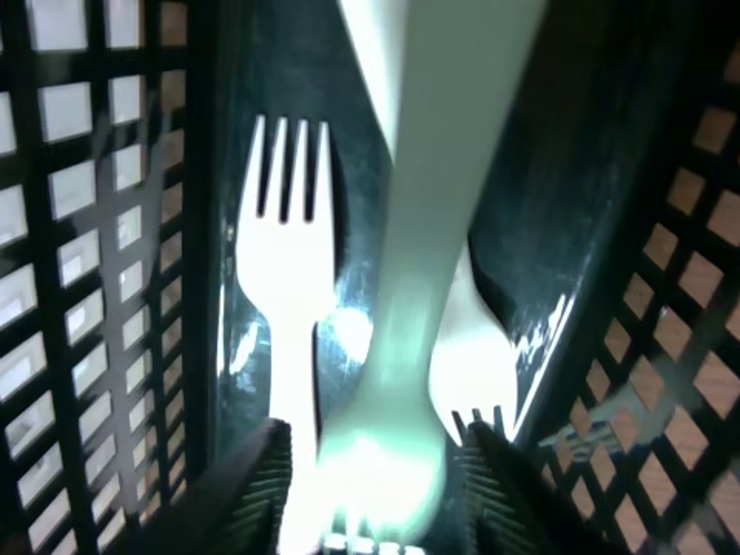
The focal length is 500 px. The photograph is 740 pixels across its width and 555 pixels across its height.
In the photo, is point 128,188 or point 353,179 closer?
point 128,188

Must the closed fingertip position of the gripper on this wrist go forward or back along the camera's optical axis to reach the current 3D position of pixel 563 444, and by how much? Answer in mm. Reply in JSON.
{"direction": "forward", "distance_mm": 36}

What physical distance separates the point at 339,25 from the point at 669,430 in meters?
0.11

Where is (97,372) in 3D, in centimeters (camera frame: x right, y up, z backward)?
(-5.3, -1.9, -9.8)

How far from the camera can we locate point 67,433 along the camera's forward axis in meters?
0.09

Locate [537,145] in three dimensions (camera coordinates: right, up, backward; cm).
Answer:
(3.9, 3.1, -11.7)

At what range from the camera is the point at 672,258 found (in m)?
0.10

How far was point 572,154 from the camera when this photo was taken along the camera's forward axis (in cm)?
11.6

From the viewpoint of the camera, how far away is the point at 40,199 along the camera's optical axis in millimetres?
73

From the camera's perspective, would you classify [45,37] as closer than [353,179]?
Yes

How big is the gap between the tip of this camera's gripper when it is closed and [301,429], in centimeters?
6.9

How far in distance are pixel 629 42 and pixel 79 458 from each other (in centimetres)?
14.1

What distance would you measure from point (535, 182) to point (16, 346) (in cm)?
10.9

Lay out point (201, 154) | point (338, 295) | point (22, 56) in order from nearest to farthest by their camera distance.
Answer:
1. point (22, 56)
2. point (201, 154)
3. point (338, 295)

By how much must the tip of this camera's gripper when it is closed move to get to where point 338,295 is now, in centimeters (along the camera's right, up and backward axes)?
(-1.0, 2.9, -4.7)

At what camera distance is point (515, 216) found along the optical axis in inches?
4.93

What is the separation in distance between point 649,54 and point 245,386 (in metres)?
0.14

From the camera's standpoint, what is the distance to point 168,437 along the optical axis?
0.454 feet

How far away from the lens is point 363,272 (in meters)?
0.14

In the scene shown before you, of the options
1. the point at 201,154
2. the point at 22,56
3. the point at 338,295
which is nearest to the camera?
the point at 22,56

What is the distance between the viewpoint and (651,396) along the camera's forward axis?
0.10 meters

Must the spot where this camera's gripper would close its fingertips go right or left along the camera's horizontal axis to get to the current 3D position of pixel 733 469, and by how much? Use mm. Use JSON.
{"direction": "right", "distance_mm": 56}

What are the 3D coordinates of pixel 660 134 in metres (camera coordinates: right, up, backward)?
(0.063, 0.031, -0.108)

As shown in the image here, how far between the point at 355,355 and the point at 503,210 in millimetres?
61

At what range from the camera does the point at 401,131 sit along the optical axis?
113 mm

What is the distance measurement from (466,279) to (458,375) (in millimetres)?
27

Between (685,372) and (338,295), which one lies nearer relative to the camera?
(685,372)
